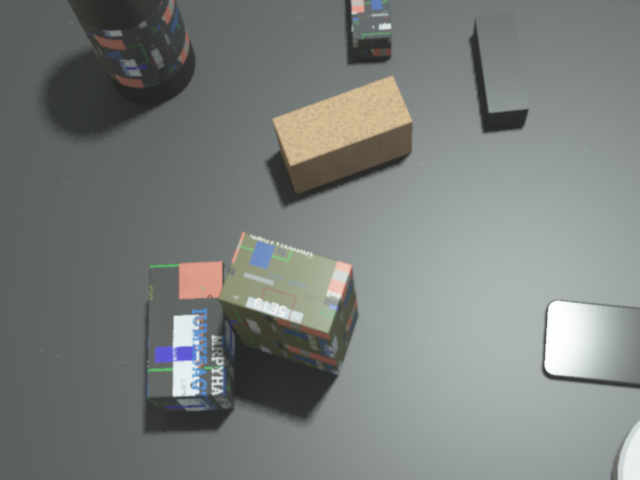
(1) Estimate the real-world distance between the surface at (406, 144) and the box at (189, 338). Give it in cm.
Solution: ~27.7 cm
(2) Please give distance of the surface at (352, 169) from the surface at (154, 302). Give it in cm.
Solution: ~23.1 cm
(3) Q: distance between the surface at (151, 38) and the surface at (47, 242) in cm?
Solution: ~22.7 cm
(4) What's the z-distance of the box at (189, 338) from the camera in cm?
Solution: ~101.7 cm
(5) Give me the depth of the surface at (599, 30). Give it in cm.
Solution: ~116.0 cm
(6) Please tell me the depth of the surface at (583, 64) as seen from the camera. Give it in cm.
Solution: ~115.1 cm
(7) Tell me the distance from the viewpoint to the surface at (352, 169). Give it in cm.
Solution: ~112.0 cm
